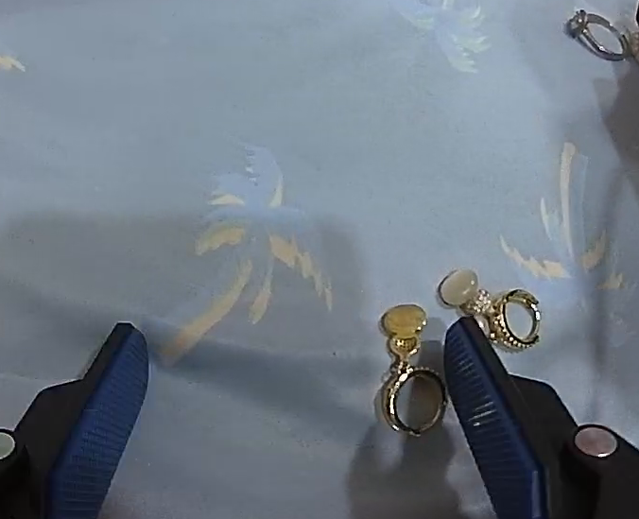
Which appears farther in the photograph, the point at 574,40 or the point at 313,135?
the point at 574,40

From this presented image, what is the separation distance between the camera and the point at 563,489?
0.245 feet

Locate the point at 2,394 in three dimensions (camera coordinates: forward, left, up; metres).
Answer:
(0.116, 0.071, -0.033)

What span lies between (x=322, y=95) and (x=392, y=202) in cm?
3.6

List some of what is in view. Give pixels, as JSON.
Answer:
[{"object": "oval hoop", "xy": [408, 376]}]

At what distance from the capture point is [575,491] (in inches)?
2.92

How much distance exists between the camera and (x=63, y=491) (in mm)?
74

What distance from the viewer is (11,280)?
126 mm

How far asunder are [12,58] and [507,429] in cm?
16.0

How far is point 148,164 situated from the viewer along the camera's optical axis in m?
0.141

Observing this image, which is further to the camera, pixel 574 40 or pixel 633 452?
pixel 574 40

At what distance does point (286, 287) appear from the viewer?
13.4 cm

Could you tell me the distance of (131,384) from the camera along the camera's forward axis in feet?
0.364

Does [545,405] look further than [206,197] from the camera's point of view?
No

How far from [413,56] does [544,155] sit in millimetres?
48

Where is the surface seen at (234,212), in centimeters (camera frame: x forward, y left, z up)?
(13.9, 2.0, 1.1)

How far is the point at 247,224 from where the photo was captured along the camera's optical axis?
138 mm
